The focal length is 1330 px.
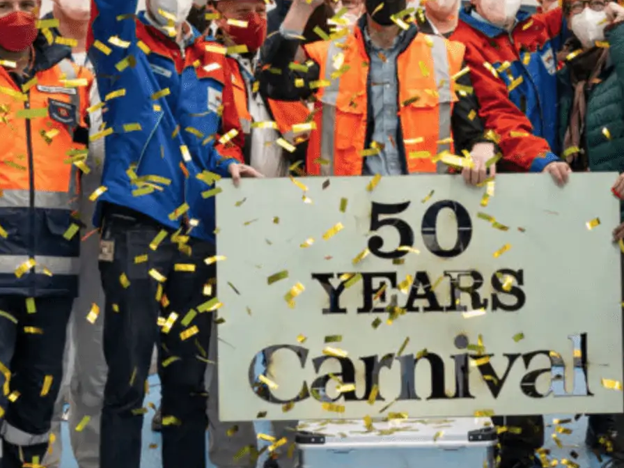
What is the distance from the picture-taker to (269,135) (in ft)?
18.5

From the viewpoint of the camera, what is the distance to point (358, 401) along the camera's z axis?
17.0 feet

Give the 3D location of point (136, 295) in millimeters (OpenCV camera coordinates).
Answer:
(-672, 237, 5218)

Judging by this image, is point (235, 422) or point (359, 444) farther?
point (235, 422)

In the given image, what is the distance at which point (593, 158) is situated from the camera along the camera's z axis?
5671mm

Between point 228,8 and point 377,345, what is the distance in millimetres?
1592

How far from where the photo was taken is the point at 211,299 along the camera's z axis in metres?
5.41

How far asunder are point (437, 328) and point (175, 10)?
161 centimetres

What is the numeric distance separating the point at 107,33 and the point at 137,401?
1423 mm

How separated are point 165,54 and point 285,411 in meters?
1.47

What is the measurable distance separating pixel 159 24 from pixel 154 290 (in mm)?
1037

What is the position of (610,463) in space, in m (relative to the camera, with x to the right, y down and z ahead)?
(1.26, 0.97, 5.55)

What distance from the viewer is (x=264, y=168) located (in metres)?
5.65

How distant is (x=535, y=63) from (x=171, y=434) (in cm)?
226

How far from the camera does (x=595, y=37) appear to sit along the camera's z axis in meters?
5.59

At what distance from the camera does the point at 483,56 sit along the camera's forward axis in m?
5.62

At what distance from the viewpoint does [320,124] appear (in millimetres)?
5517

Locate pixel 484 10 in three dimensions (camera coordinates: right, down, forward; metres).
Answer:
(0.76, -0.99, 5.81)

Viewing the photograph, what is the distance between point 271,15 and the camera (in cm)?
632
